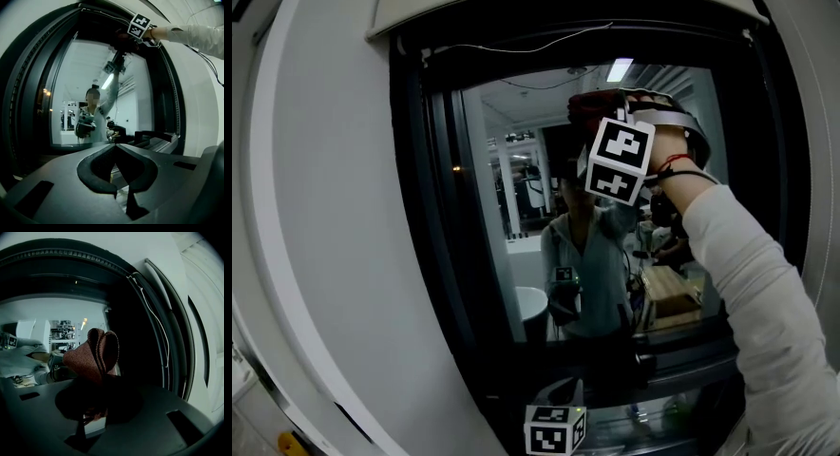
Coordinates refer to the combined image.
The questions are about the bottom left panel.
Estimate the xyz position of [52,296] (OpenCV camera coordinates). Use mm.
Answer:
(-265, -222, 188)

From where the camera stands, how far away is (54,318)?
1.207ft

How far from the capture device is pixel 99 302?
337mm

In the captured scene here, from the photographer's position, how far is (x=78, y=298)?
26.3cm

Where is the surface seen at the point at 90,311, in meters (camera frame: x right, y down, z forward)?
(-0.143, -0.220, 0.406)

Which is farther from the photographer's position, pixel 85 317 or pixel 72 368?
pixel 85 317

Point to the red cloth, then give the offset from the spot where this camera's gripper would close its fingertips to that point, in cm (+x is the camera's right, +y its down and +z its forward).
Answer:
(93,352), offset (-0.6, -3.8, -0.8)

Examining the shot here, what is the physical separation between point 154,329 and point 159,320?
0.116 feet

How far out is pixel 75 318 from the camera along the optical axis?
1.460 ft

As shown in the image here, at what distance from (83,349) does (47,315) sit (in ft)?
1.60

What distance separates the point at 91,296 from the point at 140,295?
0.743 ft

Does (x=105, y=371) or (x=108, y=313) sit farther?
(x=108, y=313)

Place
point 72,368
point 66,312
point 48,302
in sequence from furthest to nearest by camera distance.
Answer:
point 66,312 → point 48,302 → point 72,368

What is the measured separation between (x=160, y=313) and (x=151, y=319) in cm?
3.8

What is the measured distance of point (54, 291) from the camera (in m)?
0.17

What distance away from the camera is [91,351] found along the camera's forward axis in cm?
9.7

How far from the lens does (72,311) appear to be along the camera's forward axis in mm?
351

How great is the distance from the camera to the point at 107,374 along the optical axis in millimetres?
100
